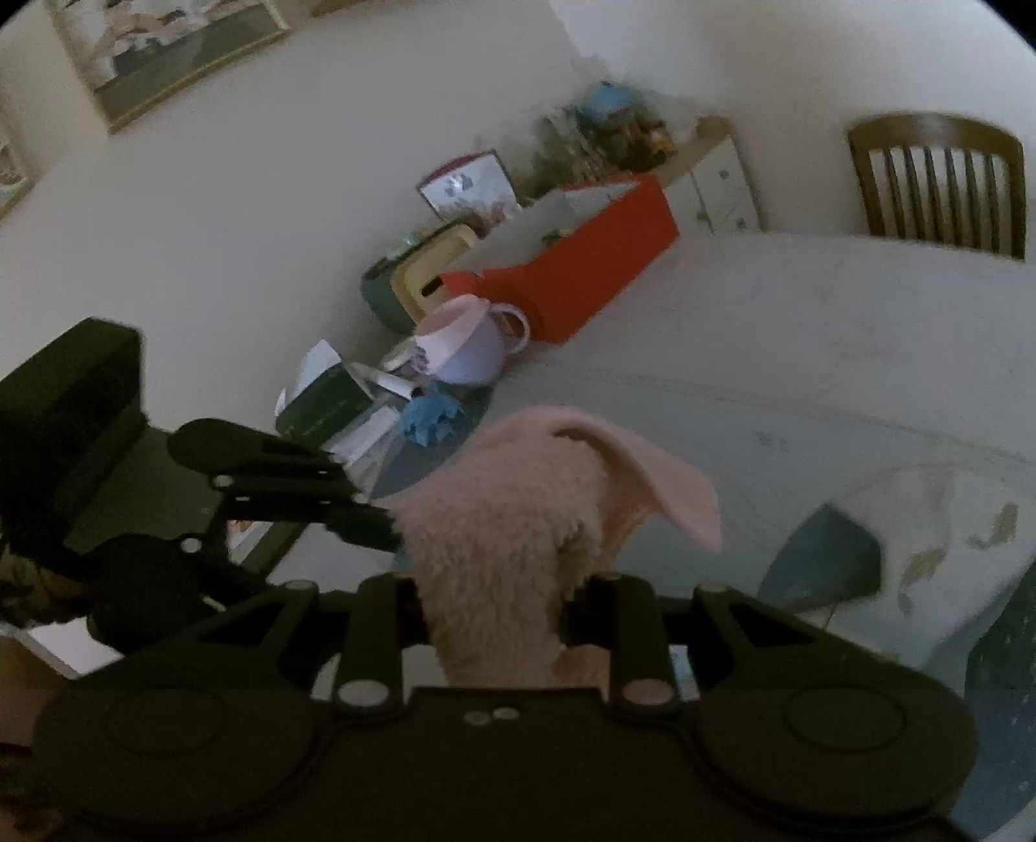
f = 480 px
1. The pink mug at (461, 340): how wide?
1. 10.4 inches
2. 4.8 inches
2.
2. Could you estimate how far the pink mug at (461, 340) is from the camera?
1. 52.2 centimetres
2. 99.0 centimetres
1.
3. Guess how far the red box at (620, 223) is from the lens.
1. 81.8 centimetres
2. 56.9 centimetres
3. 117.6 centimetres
2.
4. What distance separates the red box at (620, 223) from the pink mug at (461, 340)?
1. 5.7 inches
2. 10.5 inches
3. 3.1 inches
2.
